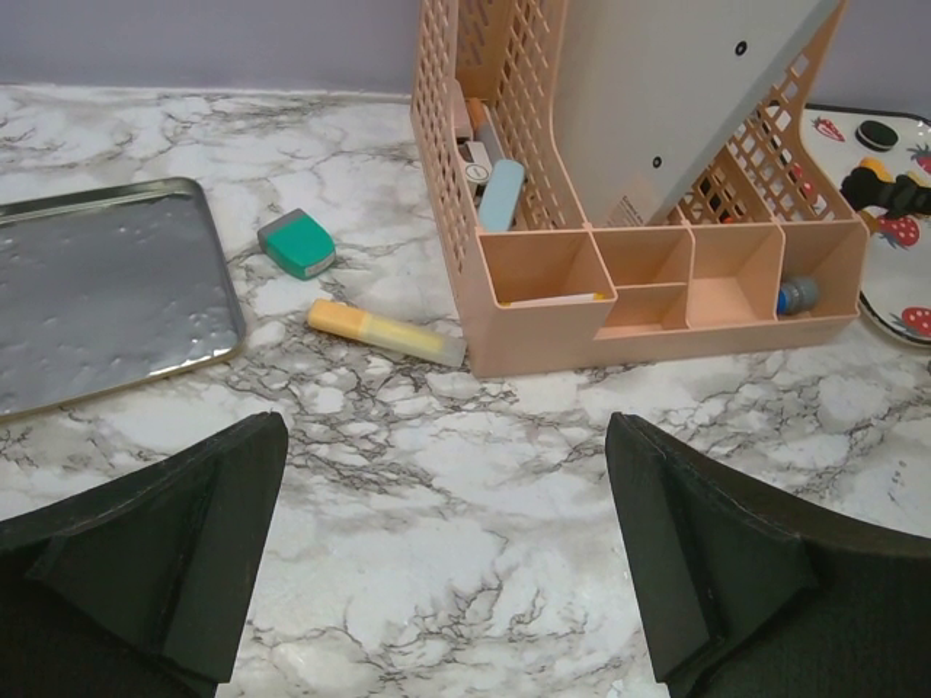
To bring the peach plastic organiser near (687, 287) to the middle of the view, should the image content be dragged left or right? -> left
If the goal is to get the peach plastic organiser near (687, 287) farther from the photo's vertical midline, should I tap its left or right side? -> left
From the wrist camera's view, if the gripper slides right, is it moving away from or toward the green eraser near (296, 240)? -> away from
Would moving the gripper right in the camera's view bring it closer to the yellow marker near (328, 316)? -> no
